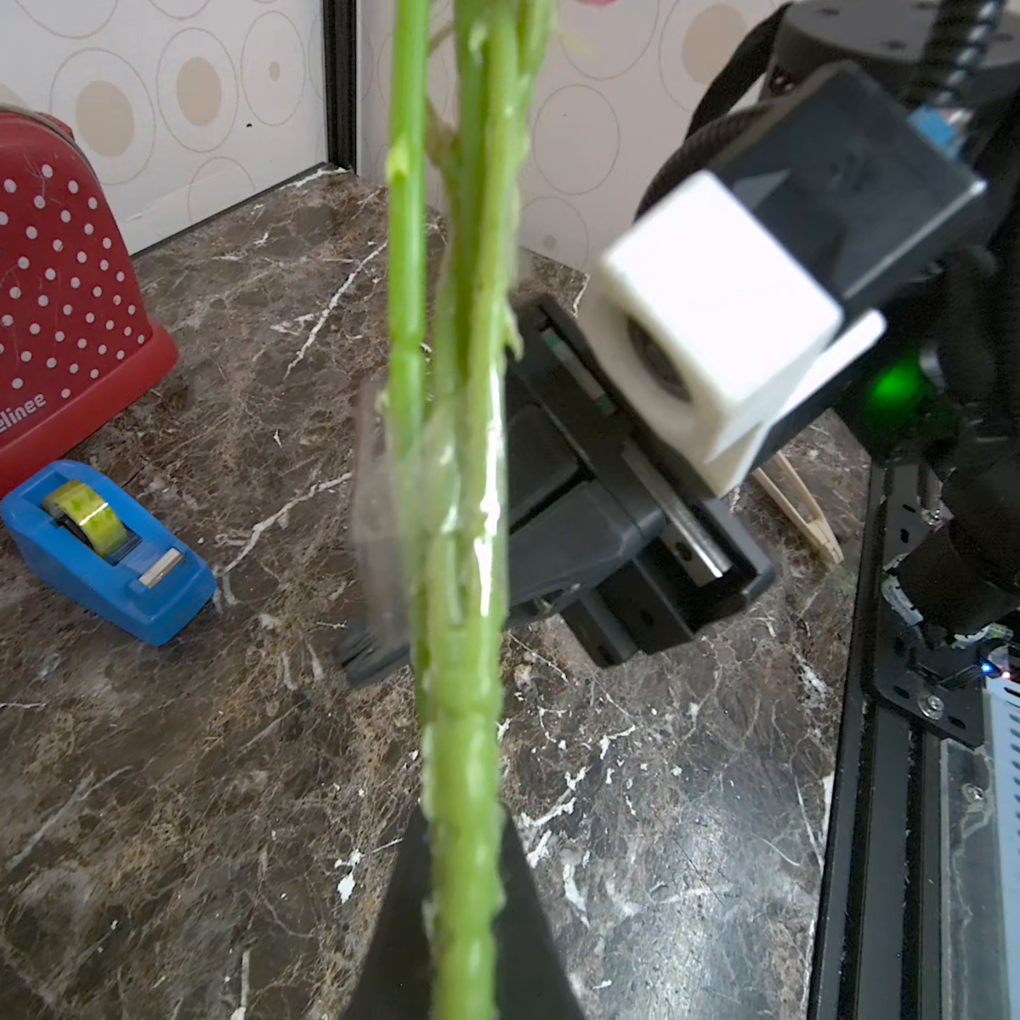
Is the blue tape dispenser lost if only the left half of the frame is kept?
Answer:
no
Is the blue tape dispenser closest to the right or left edge of the photo?
Answer:
left
